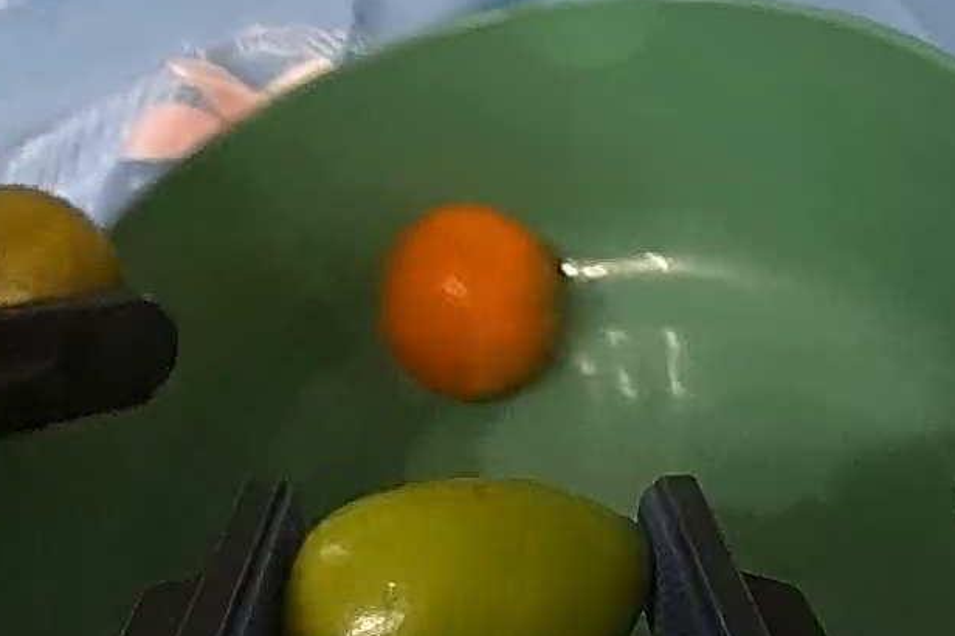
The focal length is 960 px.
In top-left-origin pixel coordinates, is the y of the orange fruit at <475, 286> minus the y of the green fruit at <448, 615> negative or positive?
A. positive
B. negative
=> B
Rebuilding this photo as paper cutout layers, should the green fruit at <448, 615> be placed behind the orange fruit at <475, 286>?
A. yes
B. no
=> B
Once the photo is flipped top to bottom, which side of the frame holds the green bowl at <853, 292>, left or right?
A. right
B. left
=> A
